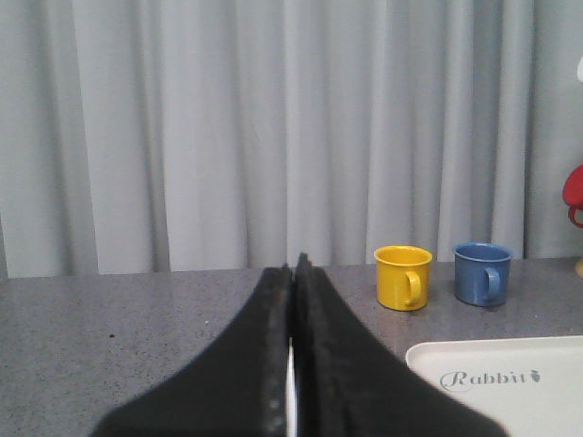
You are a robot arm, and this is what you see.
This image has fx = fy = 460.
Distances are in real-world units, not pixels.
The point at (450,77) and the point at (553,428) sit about 52 centimeters from each other.
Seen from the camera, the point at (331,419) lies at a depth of 7 centimeters.
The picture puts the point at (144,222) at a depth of 79 centimeters.
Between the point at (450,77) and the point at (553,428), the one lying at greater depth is the point at (450,77).
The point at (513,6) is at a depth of 69 centimeters.
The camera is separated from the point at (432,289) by 69 centimeters.
